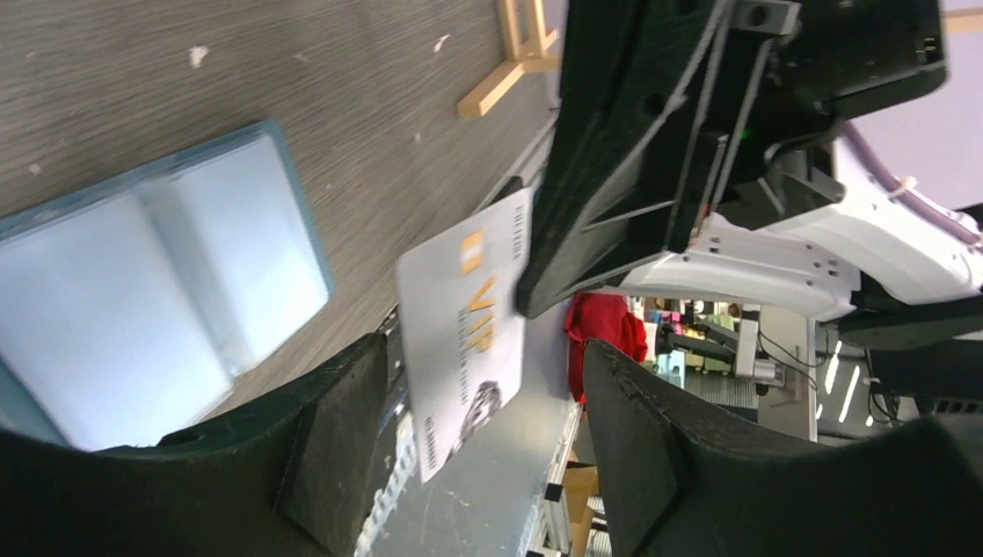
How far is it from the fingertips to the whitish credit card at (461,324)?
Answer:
~0.9 cm
